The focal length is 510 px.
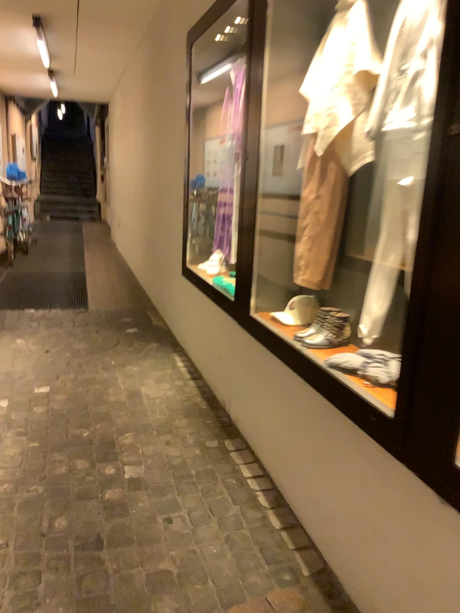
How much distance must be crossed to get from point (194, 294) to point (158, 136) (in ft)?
5.83

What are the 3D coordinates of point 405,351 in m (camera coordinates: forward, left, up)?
(1.28, -0.44, -0.13)

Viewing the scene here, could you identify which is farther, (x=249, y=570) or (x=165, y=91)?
(x=165, y=91)

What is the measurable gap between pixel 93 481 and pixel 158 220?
285 centimetres

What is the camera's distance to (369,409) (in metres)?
1.47

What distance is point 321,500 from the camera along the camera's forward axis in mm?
1770

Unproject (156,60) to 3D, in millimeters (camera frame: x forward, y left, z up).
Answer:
(4566, 655, 2144)

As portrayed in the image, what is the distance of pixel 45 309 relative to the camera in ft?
15.0

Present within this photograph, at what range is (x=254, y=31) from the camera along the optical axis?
84.9 inches

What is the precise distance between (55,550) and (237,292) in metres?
1.35

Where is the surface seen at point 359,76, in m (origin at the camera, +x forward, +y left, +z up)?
(1.83, -0.47, 0.80)

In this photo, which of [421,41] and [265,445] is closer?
[421,41]

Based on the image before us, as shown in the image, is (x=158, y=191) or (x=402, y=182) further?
(x=158, y=191)

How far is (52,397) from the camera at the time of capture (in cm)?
283

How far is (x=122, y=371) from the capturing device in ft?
10.7

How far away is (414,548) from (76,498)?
50.1 inches

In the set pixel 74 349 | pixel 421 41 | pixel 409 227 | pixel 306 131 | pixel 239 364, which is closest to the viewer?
pixel 421 41

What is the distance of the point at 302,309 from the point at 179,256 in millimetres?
1894

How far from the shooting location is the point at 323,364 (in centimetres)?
173

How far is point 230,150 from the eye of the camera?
317cm

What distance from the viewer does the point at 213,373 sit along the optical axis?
3020mm

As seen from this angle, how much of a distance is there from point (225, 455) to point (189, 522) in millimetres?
504

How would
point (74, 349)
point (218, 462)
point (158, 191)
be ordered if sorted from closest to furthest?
1. point (218, 462)
2. point (74, 349)
3. point (158, 191)
